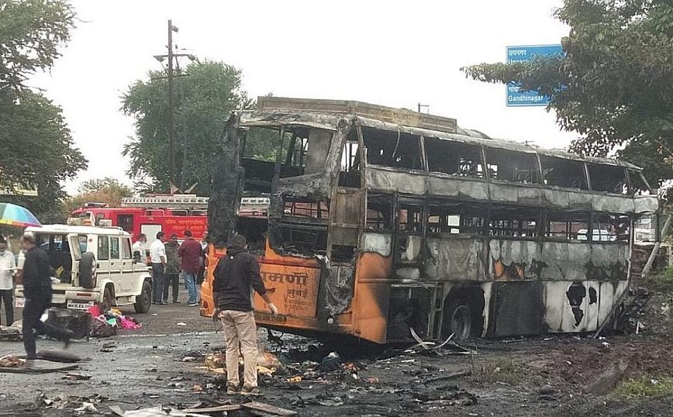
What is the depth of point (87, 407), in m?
8.922
